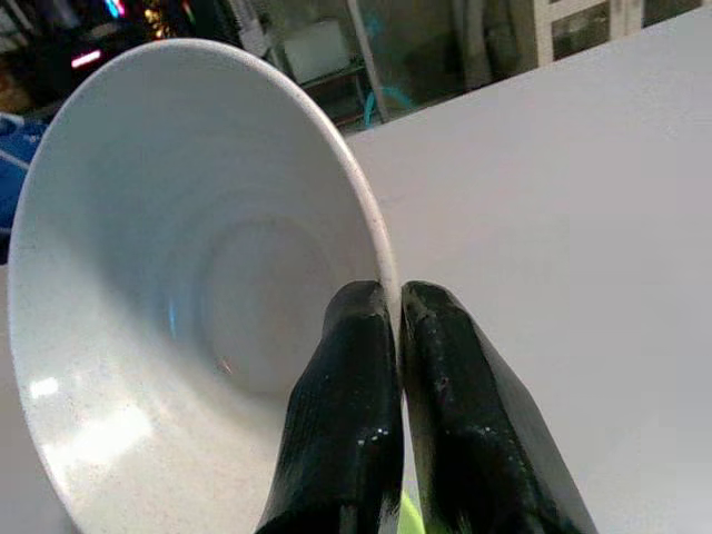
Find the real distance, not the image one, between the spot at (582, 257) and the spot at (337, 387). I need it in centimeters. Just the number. 24.8
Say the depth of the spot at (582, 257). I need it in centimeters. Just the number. 26.9
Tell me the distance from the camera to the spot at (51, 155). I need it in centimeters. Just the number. 13.8
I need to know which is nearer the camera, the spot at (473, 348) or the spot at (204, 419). spot at (473, 348)
